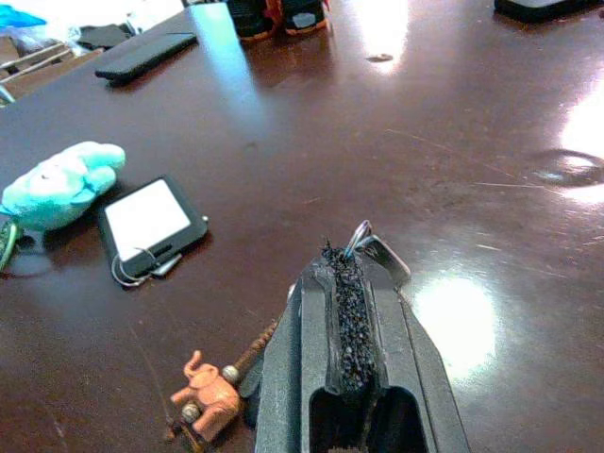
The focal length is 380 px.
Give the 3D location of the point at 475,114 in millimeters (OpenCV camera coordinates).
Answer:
(132, -82, 285)

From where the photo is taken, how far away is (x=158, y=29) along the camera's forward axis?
0.73 m

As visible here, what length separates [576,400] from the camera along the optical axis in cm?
14.3

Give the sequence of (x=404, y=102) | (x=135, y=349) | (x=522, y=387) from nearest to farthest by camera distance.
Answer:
1. (x=522, y=387)
2. (x=135, y=349)
3. (x=404, y=102)

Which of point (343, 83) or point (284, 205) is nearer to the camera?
point (284, 205)

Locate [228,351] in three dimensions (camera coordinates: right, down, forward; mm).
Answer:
(-36, 65, 194)

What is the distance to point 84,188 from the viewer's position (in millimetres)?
304

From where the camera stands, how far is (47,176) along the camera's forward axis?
11.35 inches

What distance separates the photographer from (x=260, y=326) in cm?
20.1

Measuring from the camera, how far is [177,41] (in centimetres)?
59.9

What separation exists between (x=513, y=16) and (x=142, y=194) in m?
0.41

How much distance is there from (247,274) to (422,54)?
0.30m

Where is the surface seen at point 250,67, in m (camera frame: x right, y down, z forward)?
(-0.061, -0.196, 0.477)

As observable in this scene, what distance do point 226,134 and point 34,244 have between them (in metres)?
0.18

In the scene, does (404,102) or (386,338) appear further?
(404,102)

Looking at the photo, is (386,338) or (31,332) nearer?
(386,338)

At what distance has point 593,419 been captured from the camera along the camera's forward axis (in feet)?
0.45

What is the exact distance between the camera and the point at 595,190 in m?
0.21

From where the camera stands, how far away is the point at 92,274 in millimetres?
266

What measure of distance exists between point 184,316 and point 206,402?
66 mm

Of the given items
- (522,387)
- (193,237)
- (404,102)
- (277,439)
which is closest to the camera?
(277,439)

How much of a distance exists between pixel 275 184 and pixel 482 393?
189 mm

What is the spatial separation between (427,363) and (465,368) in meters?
0.11
